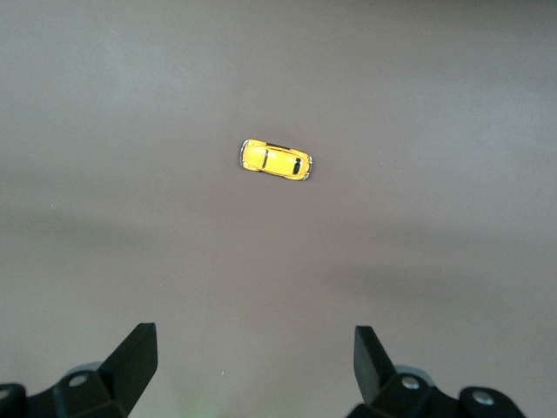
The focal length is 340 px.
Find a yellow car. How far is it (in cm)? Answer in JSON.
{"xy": [259, 156], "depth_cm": 51.8}
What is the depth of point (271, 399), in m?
0.645
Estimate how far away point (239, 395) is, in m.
0.645
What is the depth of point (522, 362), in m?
0.616
